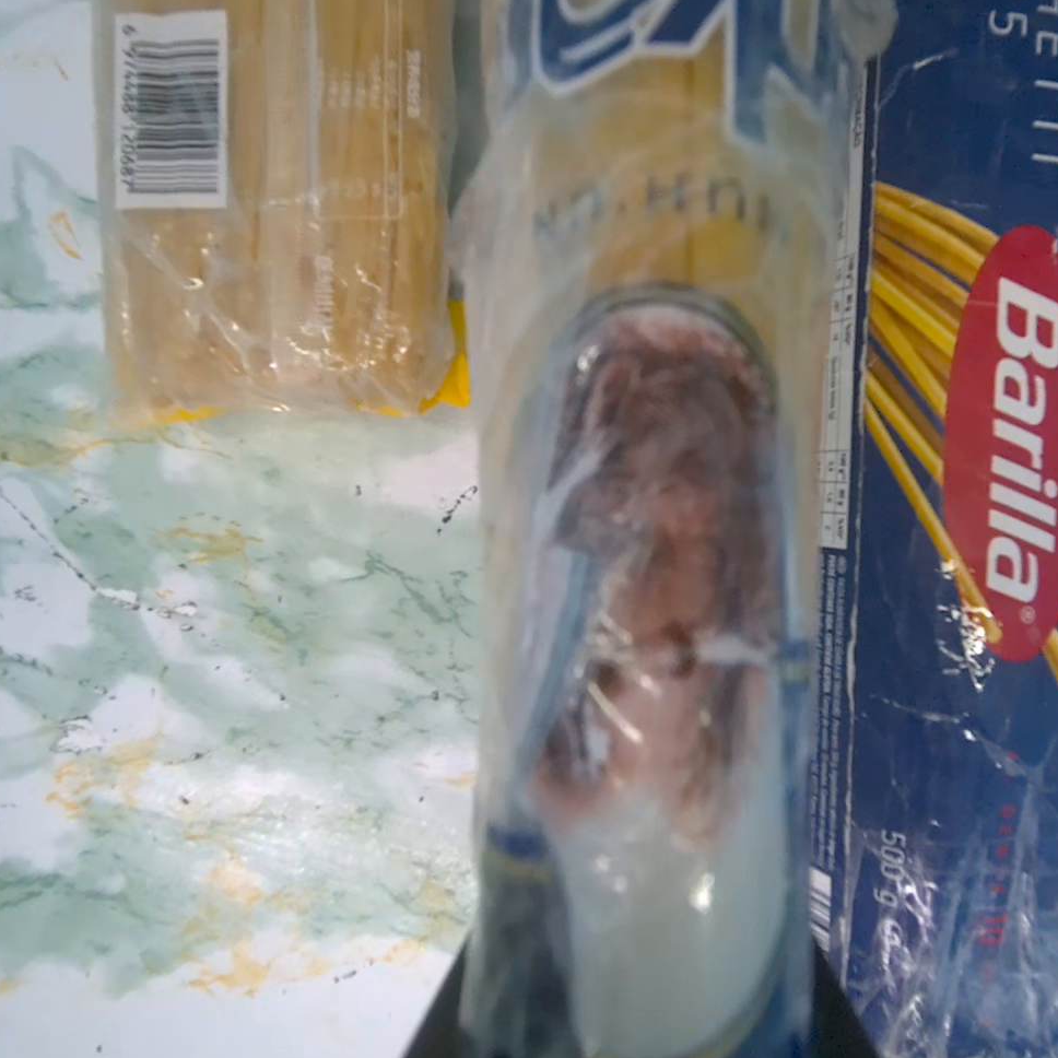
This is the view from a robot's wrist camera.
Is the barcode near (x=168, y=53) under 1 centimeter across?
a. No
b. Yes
a
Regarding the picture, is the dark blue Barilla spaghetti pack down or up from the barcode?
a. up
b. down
b
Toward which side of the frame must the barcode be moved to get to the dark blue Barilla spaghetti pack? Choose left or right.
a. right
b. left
a
